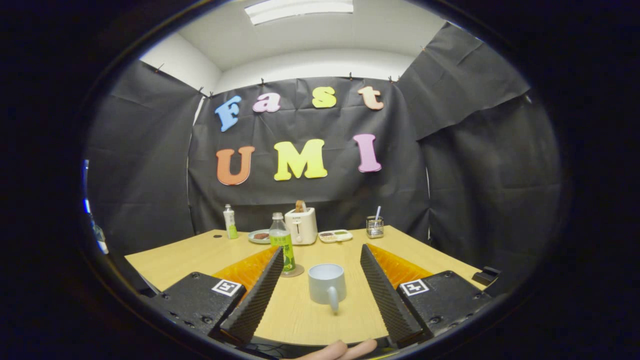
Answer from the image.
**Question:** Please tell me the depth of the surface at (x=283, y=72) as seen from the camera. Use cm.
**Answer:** ~113.2 cm.

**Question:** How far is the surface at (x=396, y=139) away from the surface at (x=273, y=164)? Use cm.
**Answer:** ~87.7 cm.

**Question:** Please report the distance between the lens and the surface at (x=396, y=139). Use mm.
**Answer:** ~1033 mm.

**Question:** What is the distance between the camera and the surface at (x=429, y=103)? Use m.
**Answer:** ~0.779 m.

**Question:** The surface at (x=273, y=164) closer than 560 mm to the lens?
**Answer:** No.

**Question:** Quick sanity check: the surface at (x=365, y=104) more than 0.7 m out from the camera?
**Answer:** Yes.

